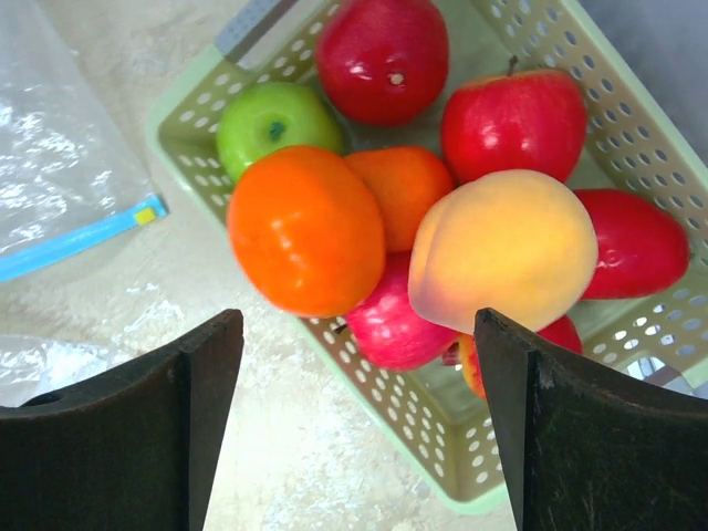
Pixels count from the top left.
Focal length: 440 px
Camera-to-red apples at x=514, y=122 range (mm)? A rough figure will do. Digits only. 216
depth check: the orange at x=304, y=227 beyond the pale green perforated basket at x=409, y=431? No
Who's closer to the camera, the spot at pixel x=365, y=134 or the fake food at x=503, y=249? fake food at x=503, y=249
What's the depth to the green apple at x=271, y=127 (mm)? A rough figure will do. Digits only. 240
